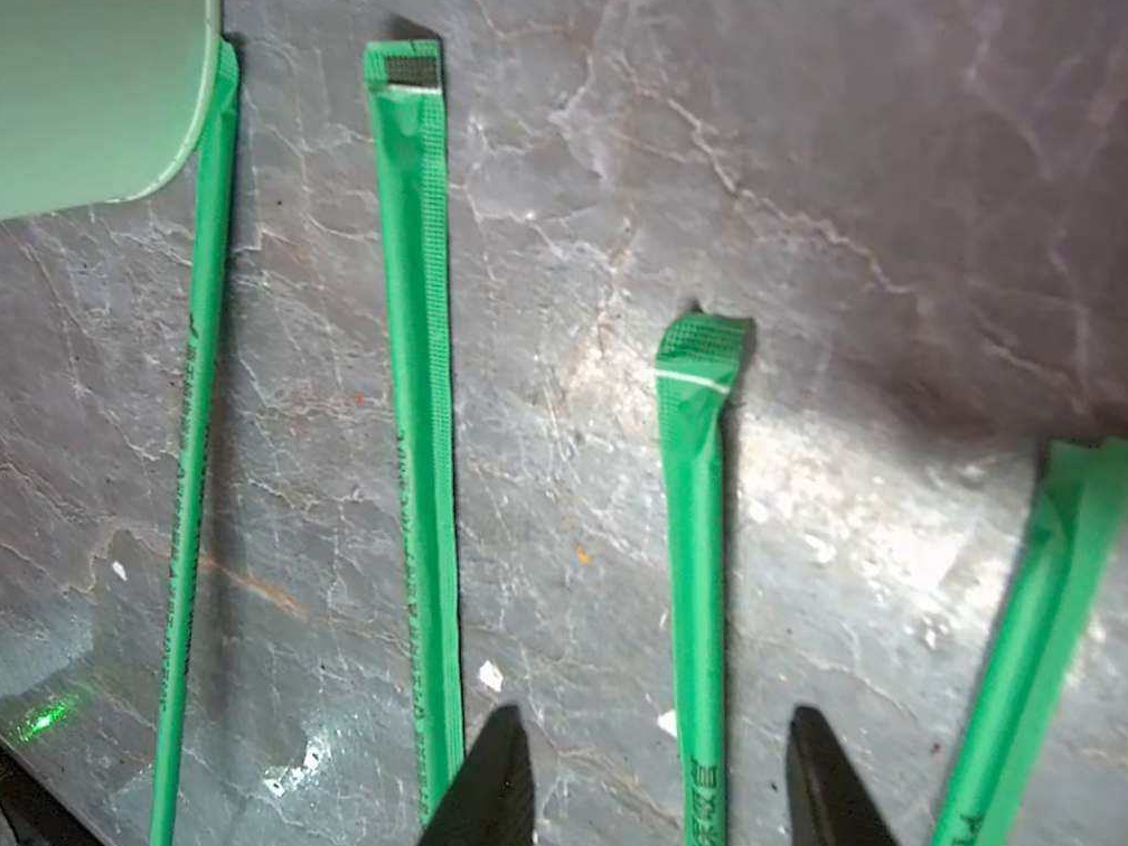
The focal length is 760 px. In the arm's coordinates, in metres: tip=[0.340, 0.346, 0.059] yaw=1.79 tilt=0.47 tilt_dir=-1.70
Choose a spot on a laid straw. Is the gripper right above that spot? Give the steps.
Laid straw: at (693, 556)
Spot straight below the gripper: (777, 560)
Gap right in the image ~ -0.013 m
Gap up in the image ~ 0.000 m
Image right, in the arm's axes = (cos(yaw), sin(yaw)) = (cos(1.79), sin(1.79)) = (-0.217, 0.976)
Image up, in the arm's axes = (-sin(yaw), cos(yaw)) = (-0.976, -0.217)
Move = gap right * image right + gap up * image up = -0.013 * (-0.217, 0.976) + 0.000 * (-0.976, -0.217) = (0.003, -0.013) m
Goal = tip + move = (0.340, 0.346) + (0.003, -0.013) = (0.343, 0.333) m
Distance to move = sqrt(0.003**2 + (-0.013)**2) = 0.013 m
Lined up (within 0.02 m)? 0.013 < 0.02, so yes
